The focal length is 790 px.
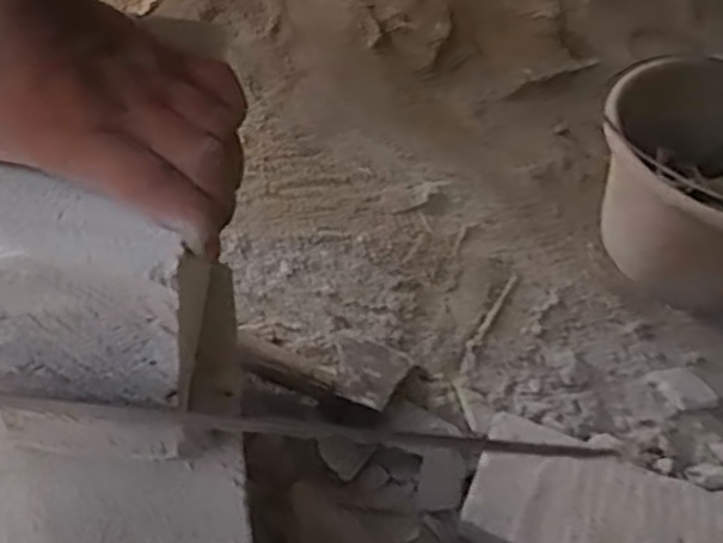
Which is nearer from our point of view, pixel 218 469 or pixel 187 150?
pixel 187 150

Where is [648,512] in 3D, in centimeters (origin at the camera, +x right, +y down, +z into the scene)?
(20.3, 17.3, 65.6)

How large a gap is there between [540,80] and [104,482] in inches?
31.38

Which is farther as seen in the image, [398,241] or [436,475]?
[398,241]

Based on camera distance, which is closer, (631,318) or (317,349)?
(317,349)

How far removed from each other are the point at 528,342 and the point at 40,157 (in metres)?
0.59

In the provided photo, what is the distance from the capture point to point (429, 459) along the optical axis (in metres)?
0.69

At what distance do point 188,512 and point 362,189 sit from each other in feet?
1.66

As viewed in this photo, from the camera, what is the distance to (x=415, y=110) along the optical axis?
988 mm

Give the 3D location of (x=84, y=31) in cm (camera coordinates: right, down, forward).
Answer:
(-11.8, -10.2, 31.6)

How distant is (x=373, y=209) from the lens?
2.890ft

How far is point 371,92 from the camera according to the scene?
97.8cm

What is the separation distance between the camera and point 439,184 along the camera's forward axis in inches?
35.81

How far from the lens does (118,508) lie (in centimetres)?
44.5

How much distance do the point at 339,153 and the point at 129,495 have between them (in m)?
0.54

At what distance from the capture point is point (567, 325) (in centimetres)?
84.1

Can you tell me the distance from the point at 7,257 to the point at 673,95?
2.668 ft

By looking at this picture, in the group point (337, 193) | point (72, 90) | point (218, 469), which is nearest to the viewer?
point (72, 90)

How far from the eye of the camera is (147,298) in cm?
31.3

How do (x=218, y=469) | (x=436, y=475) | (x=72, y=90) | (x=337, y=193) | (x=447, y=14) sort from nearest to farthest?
(x=72, y=90), (x=218, y=469), (x=436, y=475), (x=337, y=193), (x=447, y=14)

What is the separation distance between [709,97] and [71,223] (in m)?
0.78

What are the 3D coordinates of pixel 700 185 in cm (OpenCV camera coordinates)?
(28.2, -7.7, 74.1)

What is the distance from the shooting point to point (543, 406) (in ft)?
2.52
